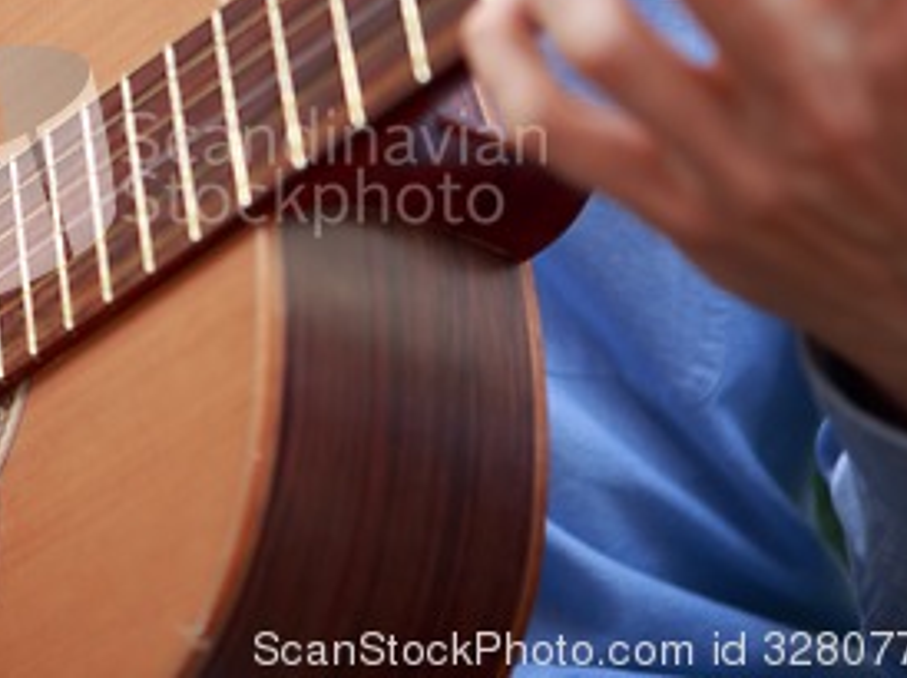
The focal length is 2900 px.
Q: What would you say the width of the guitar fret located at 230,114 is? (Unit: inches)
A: 0.1 in
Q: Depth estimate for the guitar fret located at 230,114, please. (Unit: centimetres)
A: 76.7 cm
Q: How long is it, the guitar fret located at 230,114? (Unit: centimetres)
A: 5.2 cm
